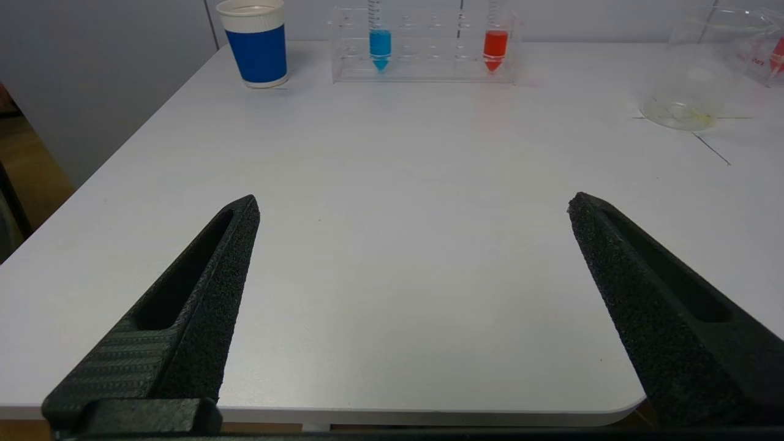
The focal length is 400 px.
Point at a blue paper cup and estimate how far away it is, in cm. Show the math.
Position in the image: (265, 65)
Opposite edges: (230, 45), (285, 41)
Span in pixels = √((285 - 230)² + (45 - 41)²) = 55 px
Physical span ≈ 6.4 cm
Distance from the camera = focal length × physical span / span in pixels = 400 × 6.4 / 55 = 46.5 cm
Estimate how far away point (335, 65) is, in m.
0.519
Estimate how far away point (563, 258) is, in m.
0.284
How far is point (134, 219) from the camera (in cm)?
31.9
